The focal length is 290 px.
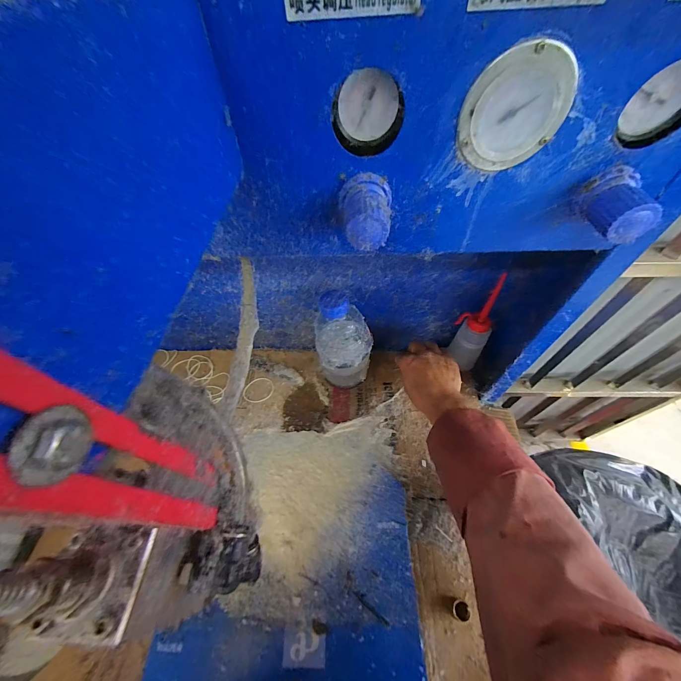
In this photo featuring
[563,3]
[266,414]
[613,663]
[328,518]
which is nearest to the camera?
[563,3]

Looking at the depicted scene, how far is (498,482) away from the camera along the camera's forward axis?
267mm

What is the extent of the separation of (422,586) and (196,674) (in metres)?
0.261

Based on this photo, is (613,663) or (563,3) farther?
(613,663)

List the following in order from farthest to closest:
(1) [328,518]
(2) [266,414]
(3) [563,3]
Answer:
1. (2) [266,414]
2. (1) [328,518]
3. (3) [563,3]

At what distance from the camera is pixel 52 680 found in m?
0.303

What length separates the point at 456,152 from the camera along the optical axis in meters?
0.179

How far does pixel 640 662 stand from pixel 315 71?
38.2 centimetres

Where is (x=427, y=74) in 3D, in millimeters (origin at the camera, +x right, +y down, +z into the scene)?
(45, -138, 149)

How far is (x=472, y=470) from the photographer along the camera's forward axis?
29.0 cm

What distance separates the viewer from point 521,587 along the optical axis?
8.62 inches

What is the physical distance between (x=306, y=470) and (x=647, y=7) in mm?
482

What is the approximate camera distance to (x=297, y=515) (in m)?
0.383

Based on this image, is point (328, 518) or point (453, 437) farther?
point (328, 518)

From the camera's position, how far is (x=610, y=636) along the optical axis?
0.177m

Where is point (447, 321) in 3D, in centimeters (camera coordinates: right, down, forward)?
(17.6, -3.1, 47.2)

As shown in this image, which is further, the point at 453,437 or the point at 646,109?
the point at 453,437

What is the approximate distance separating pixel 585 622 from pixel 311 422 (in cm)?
35.1

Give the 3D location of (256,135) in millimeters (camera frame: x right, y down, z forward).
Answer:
(-51, -124, 173)

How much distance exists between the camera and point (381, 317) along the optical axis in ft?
1.541

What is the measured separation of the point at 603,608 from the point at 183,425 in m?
0.280

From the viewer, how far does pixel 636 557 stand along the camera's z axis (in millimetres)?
556
